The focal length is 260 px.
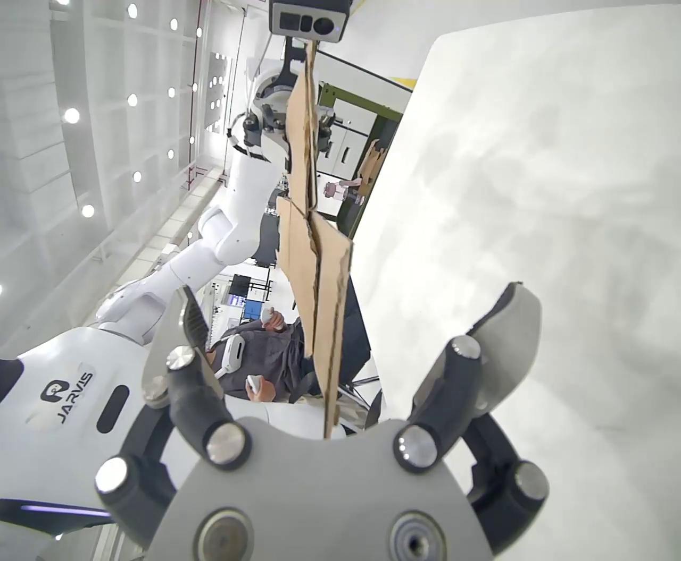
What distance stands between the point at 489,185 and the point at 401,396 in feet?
1.20

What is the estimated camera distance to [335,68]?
135.1cm

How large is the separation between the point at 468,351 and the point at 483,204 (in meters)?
0.32

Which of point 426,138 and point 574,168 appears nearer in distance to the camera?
point 574,168

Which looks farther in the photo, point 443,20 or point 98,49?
point 98,49

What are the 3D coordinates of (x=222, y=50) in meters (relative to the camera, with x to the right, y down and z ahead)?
(-2.671, -5.217, 5.879)

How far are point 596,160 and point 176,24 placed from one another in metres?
7.99

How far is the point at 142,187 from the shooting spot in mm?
5556

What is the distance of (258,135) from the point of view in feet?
0.78

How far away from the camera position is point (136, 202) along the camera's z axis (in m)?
5.47

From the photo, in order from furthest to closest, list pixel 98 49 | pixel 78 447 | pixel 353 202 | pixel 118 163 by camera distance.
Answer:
pixel 118 163 → pixel 98 49 → pixel 353 202 → pixel 78 447

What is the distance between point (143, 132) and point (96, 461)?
6827 millimetres

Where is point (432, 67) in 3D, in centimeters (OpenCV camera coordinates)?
(20.6, -40.4, 49.6)

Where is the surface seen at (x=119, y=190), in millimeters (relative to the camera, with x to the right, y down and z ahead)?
(-4297, -1486, 4919)

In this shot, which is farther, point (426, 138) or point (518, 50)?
point (426, 138)

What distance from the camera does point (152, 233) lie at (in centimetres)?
601.9

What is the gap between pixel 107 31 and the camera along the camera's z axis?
366.2 cm

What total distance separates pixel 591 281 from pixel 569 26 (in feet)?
0.92

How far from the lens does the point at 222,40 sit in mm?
5774

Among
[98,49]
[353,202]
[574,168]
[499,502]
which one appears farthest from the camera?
[98,49]

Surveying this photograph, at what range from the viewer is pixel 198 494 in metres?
0.05

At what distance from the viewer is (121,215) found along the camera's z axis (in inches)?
202.06

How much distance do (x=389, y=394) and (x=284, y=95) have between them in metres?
0.50
